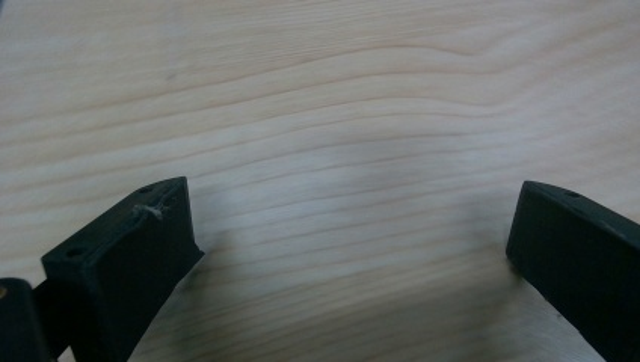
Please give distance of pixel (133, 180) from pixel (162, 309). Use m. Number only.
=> 0.047
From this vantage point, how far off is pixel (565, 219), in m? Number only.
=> 0.065
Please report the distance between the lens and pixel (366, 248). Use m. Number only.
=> 0.101
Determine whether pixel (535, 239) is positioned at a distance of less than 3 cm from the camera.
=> no
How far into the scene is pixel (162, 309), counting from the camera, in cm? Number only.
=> 9.7
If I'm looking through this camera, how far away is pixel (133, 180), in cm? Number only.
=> 11.6
